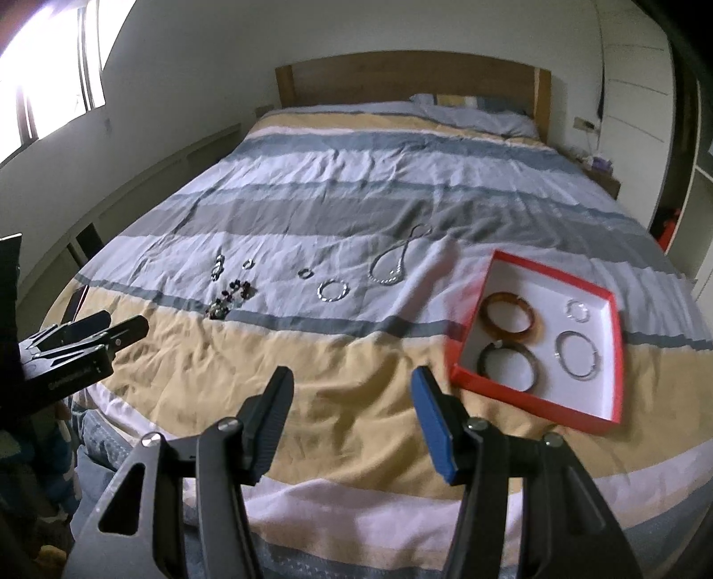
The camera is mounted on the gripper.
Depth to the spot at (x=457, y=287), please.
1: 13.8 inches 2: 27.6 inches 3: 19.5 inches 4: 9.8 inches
1
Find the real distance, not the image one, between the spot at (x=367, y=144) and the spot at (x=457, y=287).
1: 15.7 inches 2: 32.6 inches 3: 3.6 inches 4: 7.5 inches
2
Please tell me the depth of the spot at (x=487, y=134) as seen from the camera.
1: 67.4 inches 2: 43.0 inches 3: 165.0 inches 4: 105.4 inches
2
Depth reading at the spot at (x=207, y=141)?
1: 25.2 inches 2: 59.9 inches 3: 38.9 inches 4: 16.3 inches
2
